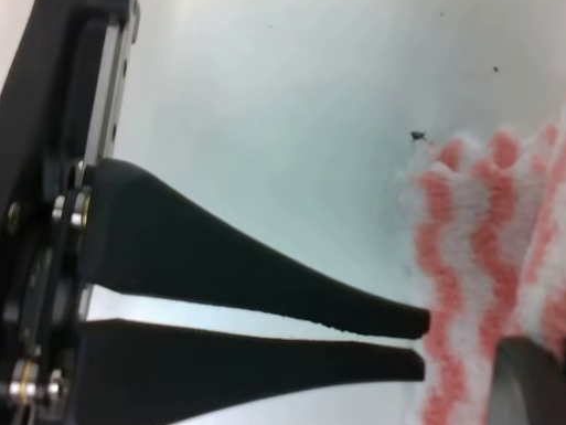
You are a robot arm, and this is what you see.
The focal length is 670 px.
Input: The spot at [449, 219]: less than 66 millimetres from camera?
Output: No
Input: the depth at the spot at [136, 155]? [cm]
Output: 21.1 centimetres
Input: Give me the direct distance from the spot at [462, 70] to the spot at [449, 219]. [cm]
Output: 3.7 centimetres
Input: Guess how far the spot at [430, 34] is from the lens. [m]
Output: 0.172 metres
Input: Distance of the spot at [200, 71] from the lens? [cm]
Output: 20.2 centimetres
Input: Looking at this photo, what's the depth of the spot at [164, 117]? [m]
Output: 0.206 metres
